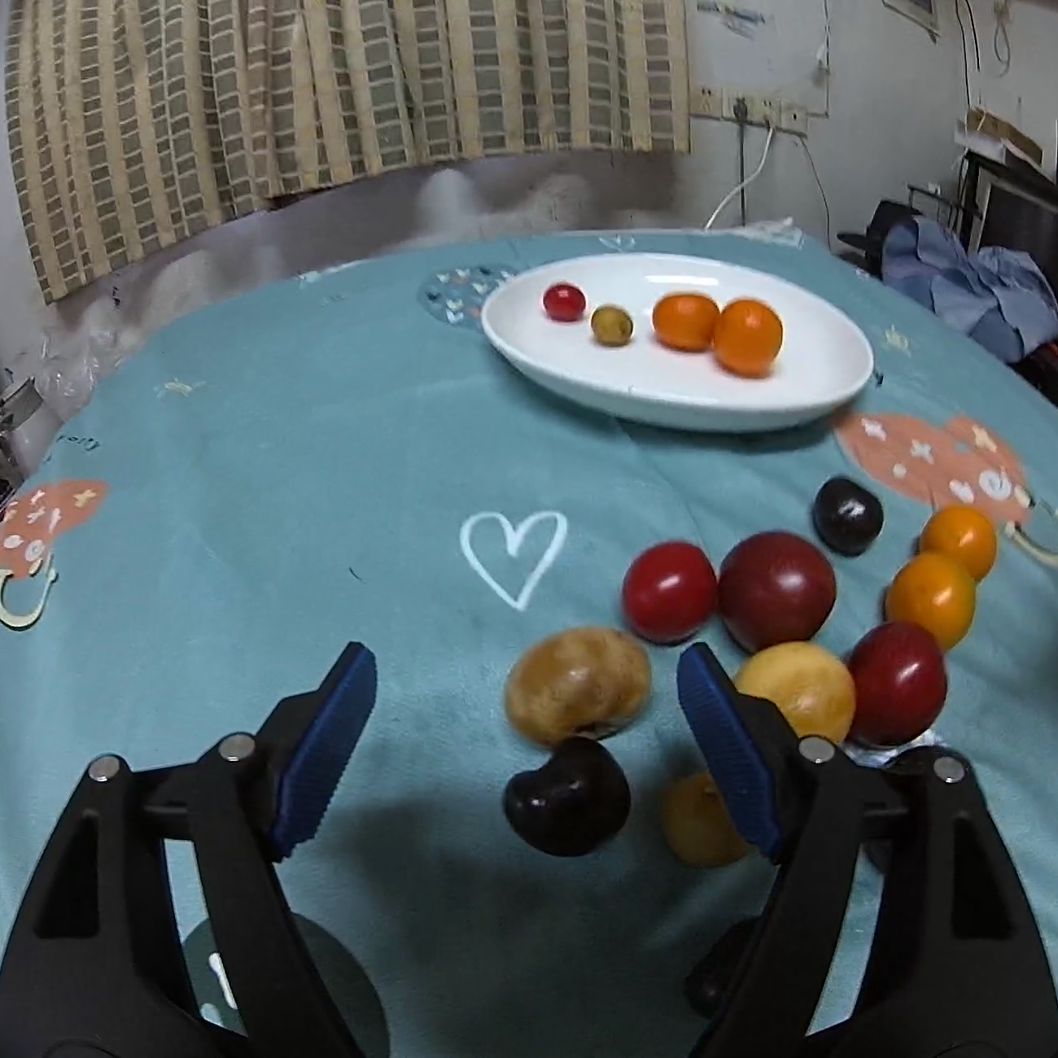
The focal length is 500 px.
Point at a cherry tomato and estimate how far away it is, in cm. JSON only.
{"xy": [667, 592], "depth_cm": 14.9}
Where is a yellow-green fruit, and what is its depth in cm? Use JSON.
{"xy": [613, 328], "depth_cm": 29.6}
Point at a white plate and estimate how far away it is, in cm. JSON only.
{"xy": [698, 405], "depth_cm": 20.7}
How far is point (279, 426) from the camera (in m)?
0.273
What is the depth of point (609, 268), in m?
0.375
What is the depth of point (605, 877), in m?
0.108
